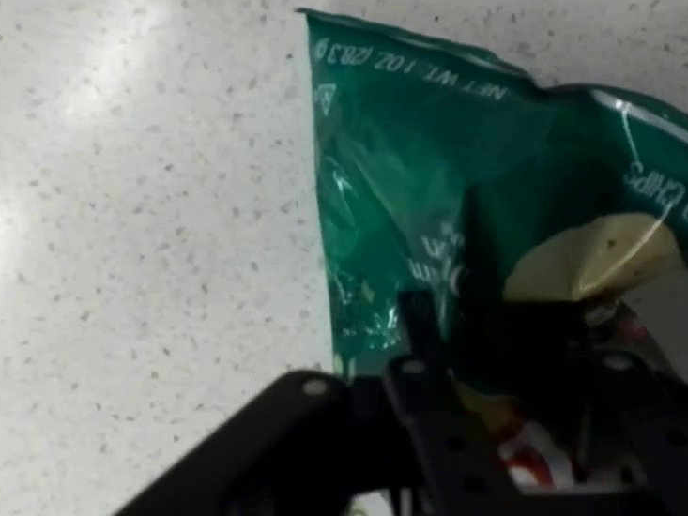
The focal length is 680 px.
The spot at pixel (16, 185) or the packet seen at (394, 165): which one is farther away from the camera? The spot at pixel (16, 185)
What is the distance between the camera and the spot at pixel (648, 137)? Measure in inches. 5.3 in
What is the distance between the camera and the spot at pixel (542, 174)? Measure in inches. 5.3 in
Pick the farther one: the spot at pixel (609, 134) or the spot at pixel (159, 293). The spot at pixel (159, 293)
